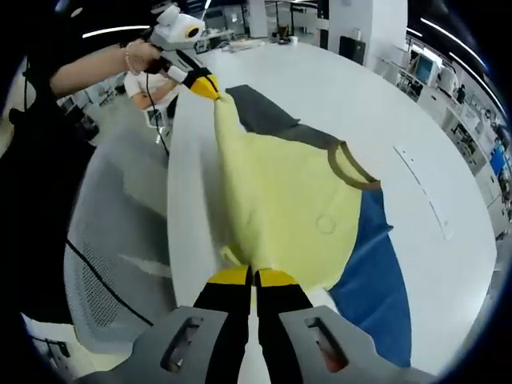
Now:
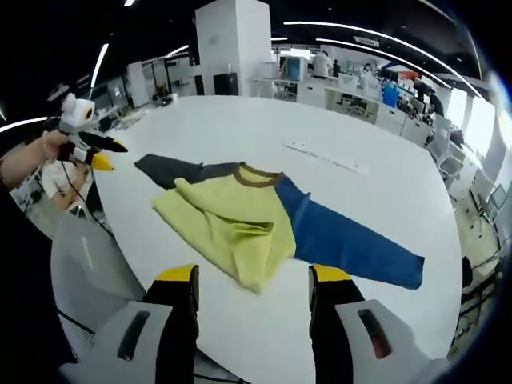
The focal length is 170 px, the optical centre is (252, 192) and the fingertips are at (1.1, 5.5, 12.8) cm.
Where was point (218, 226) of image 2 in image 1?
[273, 204]
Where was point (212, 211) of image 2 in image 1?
[280, 182]
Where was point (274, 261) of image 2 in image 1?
[308, 285]
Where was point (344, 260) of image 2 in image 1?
[366, 321]
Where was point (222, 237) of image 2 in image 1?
[268, 217]
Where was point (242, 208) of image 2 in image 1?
[314, 197]
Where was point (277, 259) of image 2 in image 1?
[311, 284]
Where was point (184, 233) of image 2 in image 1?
[237, 191]
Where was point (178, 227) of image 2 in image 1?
[235, 181]
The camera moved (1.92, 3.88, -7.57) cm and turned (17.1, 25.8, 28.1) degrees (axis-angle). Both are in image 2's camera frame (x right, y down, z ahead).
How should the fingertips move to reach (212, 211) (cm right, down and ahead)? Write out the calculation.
Same point in image 1: (280, 182)
Lens distortion: small
Corrected for the turn = (280, 182) rotated by (-17.1, -25.8, -28.1) degrees = (209, 240)
Shift in y = 240 - 211 = 29 px
Pixels from centre = 240 - 192 = 48 px
Depth = (focal length * move down - pixels from centre * move ahead) / shift = (170 * 3.88 - 48 * (-7.57)) / 29 = (659.6 - (-363.36)) / 29 = 1022.96 / 29 = 35.3 cm
Right of the camera ~ -8.6 cm
Down from the camera ~ 4.0 cm
From the fingertips = (right, down, depth) - fingertips = (-8.6, 4.0, 35.3) - (1.1, 5.5, 12.8) = (-9.7, -1.5, 22.5) cm
Would the fingertips close on that exact spot? no
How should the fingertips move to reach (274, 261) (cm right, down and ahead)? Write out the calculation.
Same point in image 1: (308, 285)
Lens distortion: large, but it mostly cancels out here
Corrected for the turn = (308, 285) rotated by (-17.1, -25.8, -28.1) degrees = (288, 323)
Shift in y = 323 - 261 = 62 px
Pixels from centre = 323 - 192 = 131 px
Depth = (focal length * move down - pixels from centre * move ahead) / shift = (170 * 3.88 - 131 * (-7.57)) / 62 = (659.6 - (-991.67)) / 62 = 1651.27 / 62 = 26.6 cm
Right of the camera ~ 3.7 cm
Down from the camera ~ 11.4 cm
From the fingertips = (right, down, depth) - fingertips = (3.7, 11.4, 26.6) - (1.1, 5.5, 12.8) = (2.6, 5.9, 13.8) cm
Would the fingertips close on that exact spot? no
